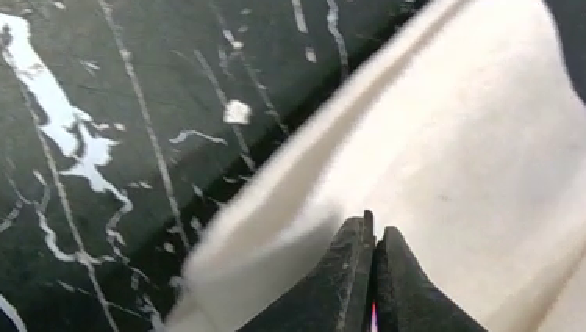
Along the camera's viewing axis, pixel x=80, y=240 is 14.7 cm out.
The z-distance from the camera to pixel x=321, y=146 is 16.6 cm.
The distance from the camera to pixel x=71, y=69 is 14.4 cm.
Of pixel x=472, y=241 and pixel x=166, y=74, the one nearer the lens is pixel x=166, y=74.
The depth of pixel x=52, y=315 is 14.6 cm.
